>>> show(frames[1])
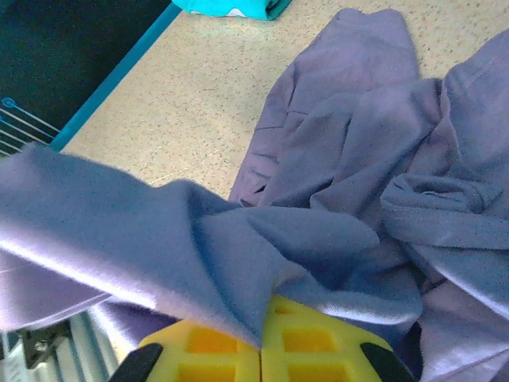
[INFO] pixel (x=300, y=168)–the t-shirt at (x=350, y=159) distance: 44 millimetres.
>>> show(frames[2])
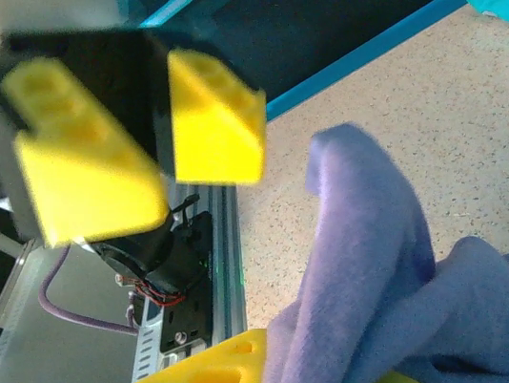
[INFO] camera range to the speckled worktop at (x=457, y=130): 390 millimetres.
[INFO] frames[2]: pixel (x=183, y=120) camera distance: 157 millimetres.
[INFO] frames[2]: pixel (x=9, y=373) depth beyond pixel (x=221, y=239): 95 millimetres.
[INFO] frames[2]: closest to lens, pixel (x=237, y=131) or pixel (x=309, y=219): Pixel (x=237, y=131).
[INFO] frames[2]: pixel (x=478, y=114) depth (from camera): 387 millimetres.
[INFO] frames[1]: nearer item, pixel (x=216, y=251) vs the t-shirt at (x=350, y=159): Pixel (x=216, y=251).
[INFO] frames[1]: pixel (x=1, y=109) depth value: 557 millimetres.
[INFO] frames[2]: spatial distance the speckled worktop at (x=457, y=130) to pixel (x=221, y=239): 310 millimetres.
